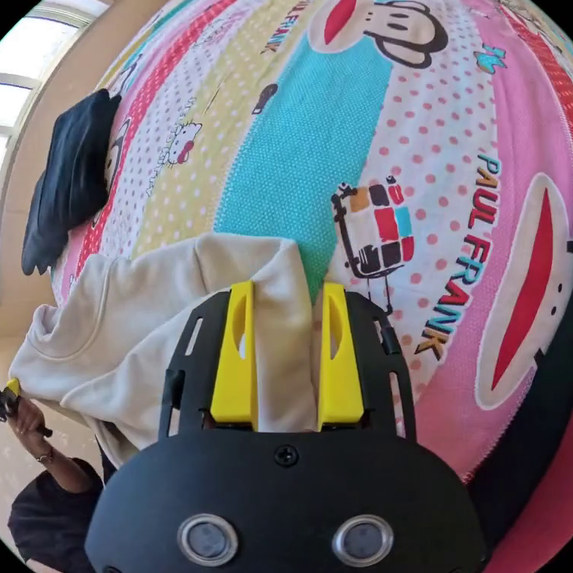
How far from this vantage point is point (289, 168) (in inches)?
6.31

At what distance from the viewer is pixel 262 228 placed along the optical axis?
16.5 cm

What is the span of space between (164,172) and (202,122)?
73 mm

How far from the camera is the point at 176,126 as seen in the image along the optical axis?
0.661 feet

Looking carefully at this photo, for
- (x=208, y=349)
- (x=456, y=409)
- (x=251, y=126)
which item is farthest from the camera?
(x=251, y=126)

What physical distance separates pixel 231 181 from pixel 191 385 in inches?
6.67

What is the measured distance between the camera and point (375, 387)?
6.5cm

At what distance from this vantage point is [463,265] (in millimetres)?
123

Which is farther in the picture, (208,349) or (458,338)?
(458,338)

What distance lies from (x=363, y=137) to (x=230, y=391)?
0.635 ft

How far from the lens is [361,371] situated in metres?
0.071

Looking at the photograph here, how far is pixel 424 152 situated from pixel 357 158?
0.185ft

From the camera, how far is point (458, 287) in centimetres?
12.5

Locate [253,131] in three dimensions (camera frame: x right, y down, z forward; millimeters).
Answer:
(-31, -146, 169)

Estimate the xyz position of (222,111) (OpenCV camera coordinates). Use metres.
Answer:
(-0.069, -0.191, 0.180)

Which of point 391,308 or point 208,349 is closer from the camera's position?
point 208,349

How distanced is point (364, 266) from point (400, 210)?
0.051 m

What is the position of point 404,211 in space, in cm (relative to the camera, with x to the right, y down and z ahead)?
(8.6, -5.5, 13.7)

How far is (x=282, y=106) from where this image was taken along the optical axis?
0.525ft

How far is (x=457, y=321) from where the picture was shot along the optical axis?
125 mm

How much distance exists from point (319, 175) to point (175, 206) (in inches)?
5.77

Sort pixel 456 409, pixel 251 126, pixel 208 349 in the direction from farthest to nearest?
pixel 251 126 > pixel 456 409 > pixel 208 349
